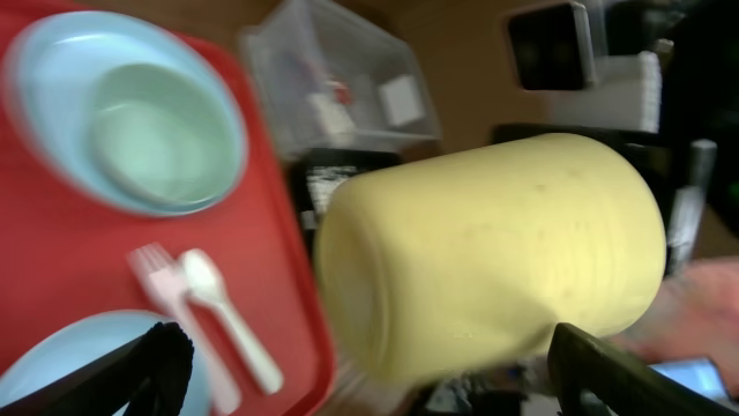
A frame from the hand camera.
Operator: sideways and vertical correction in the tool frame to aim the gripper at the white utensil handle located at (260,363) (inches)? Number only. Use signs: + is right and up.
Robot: -4.0, -8.3
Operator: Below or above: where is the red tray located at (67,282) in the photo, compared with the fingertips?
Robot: above
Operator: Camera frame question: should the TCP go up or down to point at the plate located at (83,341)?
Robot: down
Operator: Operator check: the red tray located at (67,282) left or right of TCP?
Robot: left
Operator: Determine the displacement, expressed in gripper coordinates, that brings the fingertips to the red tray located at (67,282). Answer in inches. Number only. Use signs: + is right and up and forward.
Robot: -8.2, -3.4, 5.3
